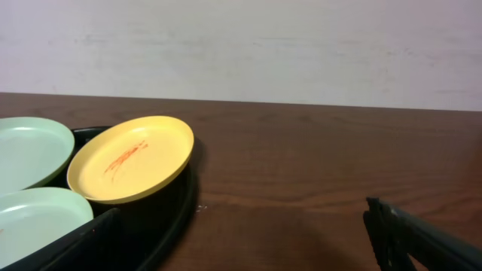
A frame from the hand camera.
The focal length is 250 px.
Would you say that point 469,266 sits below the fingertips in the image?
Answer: Yes.
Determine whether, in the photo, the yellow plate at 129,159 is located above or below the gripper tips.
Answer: The yellow plate at 129,159 appears above the gripper tips in the photo.
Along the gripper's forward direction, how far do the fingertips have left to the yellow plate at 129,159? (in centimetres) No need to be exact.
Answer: Only counting the approach direction, the yellow plate at 129,159 is forward of the fingertip plane by 26 centimetres.
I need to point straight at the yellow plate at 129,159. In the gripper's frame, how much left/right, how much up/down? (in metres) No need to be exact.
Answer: In the end effector's frame, pointing the fingers straight at the yellow plate at 129,159 calls for a shift of 0.17 metres to the left and 0.12 metres down.
